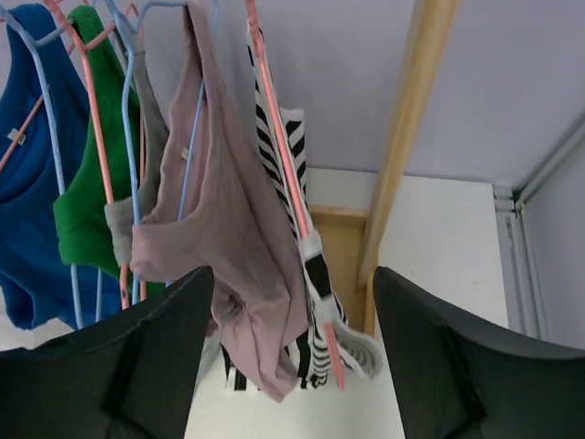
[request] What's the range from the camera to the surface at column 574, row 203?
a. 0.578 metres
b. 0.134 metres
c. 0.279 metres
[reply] a
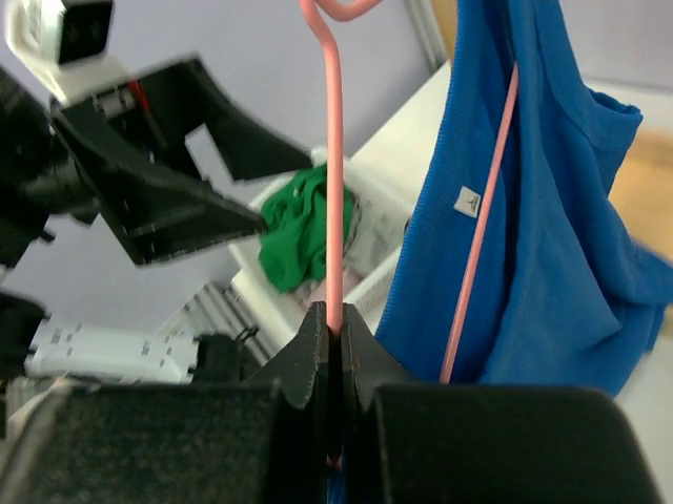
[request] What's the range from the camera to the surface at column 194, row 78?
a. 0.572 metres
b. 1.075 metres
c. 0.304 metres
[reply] c
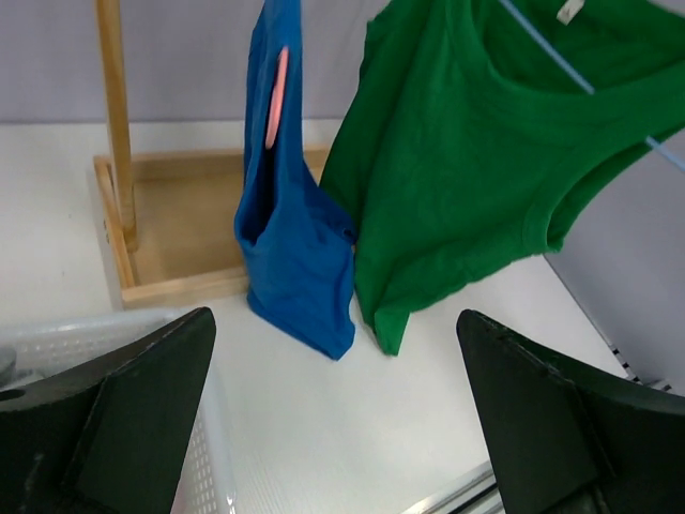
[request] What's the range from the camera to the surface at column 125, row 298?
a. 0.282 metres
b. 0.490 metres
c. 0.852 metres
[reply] b
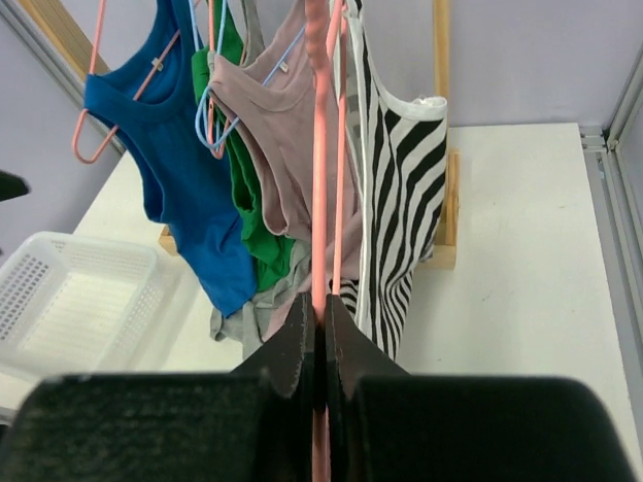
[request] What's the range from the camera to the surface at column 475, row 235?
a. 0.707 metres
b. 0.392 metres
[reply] a
